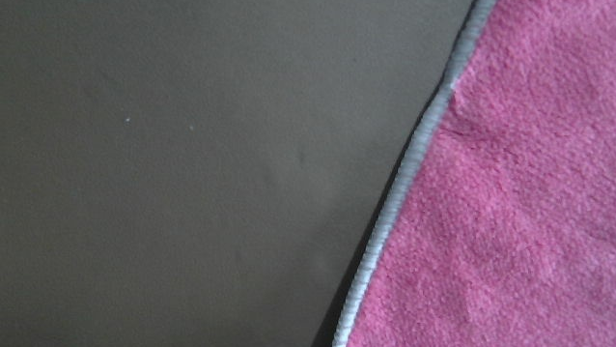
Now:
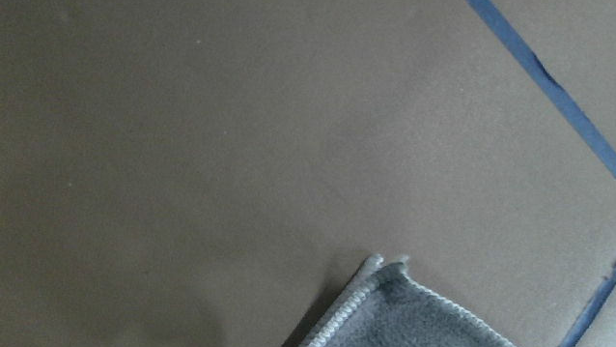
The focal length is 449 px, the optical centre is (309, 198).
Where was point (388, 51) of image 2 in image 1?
out of view
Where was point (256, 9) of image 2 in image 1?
out of view
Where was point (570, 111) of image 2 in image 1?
out of view
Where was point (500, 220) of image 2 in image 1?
out of view
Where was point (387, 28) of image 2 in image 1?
out of view
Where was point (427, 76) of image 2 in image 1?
out of view
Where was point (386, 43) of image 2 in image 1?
out of view
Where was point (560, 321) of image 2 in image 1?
out of view
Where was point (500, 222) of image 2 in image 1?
out of view
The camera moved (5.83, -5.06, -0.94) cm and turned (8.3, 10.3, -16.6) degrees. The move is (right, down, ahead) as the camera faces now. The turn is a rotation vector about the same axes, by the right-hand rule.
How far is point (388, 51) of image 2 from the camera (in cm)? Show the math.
Match in image 1: out of view, so can't triangulate
Estimated depth ≈ 20.0 cm
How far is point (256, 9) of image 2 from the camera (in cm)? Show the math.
Match in image 1: out of view, so can't triangulate
Estimated depth ≈ 18.4 cm
